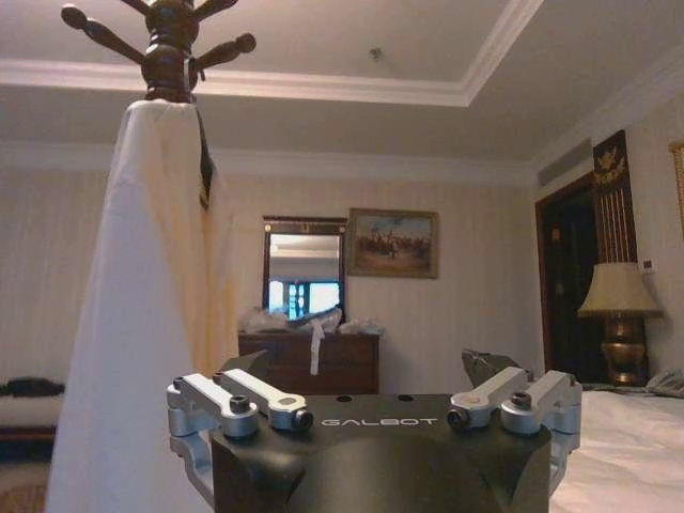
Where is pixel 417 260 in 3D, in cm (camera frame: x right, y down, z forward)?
(66.7, -1.5, 386.6)

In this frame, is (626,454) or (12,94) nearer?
(626,454)

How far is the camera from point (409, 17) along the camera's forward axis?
235.0 centimetres

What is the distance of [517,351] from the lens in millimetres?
3806

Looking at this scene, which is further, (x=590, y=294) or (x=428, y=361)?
(x=428, y=361)

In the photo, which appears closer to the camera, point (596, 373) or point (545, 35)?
point (545, 35)

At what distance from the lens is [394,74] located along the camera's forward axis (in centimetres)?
287.5

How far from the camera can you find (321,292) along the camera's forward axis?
3721mm

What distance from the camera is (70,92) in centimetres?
288.5

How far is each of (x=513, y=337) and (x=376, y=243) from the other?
1.514 meters

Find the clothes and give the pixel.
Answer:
[140,322]

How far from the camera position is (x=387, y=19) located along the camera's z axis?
237.0 centimetres

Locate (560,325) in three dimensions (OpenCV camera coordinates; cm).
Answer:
(189.8, 55.9, 368.8)

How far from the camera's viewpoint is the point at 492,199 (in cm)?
402.6

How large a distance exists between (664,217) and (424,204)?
187.2cm

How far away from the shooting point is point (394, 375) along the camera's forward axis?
145.46 inches

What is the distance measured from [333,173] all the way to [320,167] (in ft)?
0.466

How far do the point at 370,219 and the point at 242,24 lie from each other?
6.413 feet
